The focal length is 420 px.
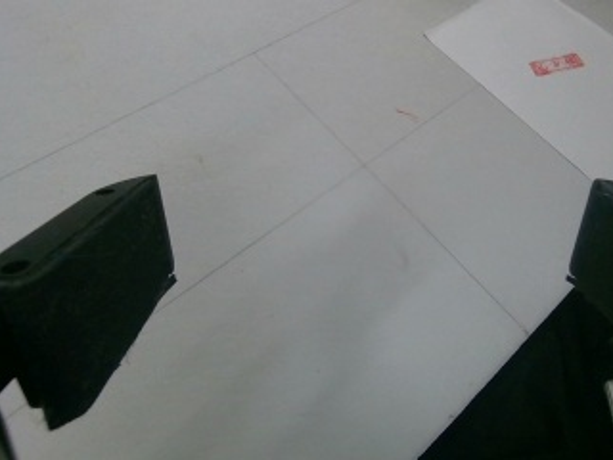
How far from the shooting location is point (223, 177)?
198 millimetres

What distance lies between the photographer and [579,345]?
0.190 meters

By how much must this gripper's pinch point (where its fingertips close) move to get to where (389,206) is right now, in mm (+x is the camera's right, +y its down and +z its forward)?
(26, -7, 89)

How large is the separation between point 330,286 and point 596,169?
0.521 ft

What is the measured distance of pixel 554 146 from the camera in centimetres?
21.4

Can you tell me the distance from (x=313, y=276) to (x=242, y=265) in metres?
0.031

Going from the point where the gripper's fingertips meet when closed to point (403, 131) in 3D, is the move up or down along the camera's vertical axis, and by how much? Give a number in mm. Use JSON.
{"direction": "up", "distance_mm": 47}

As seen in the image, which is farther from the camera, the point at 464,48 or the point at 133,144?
the point at 464,48

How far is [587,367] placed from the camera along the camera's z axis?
0.619 ft

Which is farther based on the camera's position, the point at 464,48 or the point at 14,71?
the point at 464,48

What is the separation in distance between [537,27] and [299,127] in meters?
0.174

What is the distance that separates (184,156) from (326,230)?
0.251 ft

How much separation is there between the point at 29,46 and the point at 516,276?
0.268 metres

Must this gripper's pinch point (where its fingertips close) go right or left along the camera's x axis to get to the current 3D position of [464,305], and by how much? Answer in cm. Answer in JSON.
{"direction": "right", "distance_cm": 5.5}

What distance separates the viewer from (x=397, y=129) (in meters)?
0.215

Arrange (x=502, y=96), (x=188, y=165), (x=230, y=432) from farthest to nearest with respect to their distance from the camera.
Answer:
(x=502, y=96) > (x=188, y=165) > (x=230, y=432)

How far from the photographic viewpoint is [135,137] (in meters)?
0.206

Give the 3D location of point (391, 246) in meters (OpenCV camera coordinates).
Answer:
(0.039, 0.007, 0.187)

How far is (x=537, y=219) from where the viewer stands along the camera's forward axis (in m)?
0.196

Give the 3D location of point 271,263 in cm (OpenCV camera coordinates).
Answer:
(-1.5, 1.4, 18.1)

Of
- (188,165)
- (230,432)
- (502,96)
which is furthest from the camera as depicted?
(502,96)

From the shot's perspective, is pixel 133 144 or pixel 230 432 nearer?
pixel 230 432

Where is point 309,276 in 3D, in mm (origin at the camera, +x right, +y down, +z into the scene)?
(2, 20, 179)

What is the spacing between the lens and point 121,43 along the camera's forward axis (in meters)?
0.231

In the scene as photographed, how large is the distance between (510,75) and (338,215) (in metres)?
0.141

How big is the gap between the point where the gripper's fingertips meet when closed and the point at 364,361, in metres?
0.082

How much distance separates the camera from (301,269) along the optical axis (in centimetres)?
18.1
